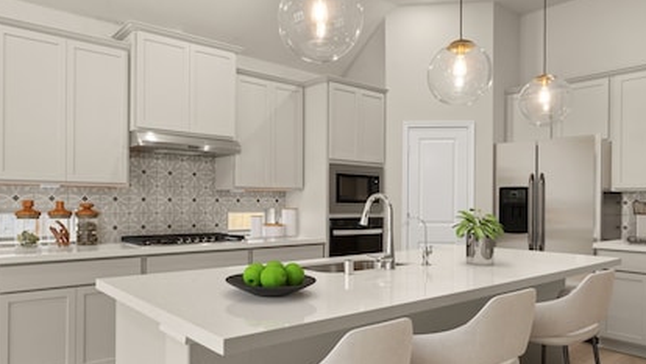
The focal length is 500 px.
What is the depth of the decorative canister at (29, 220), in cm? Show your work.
Edge pixels: (27, 198), (27, 247)
True span ~ 34.2 cm
Span in the image = 247 - 198 = 49 px
Distance = focal length * true span / span in the image = 500 * 34.2 / 49 = 349.0 cm
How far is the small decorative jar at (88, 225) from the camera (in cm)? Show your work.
Edge pixels: (86, 199), (86, 245)
True span ~ 34.2 cm
Span in the image = 245 - 199 = 46 px
Distance = focal length * true span / span in the image = 500 * 34.2 / 46 = 371.7 cm
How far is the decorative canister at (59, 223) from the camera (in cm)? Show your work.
Edge pixels: (59, 199), (59, 246)
True span ~ 34.3 cm
Span in the image = 246 - 199 = 47 px
Distance = focal length * true span / span in the image = 500 * 34.3 / 47 = 364.9 cm
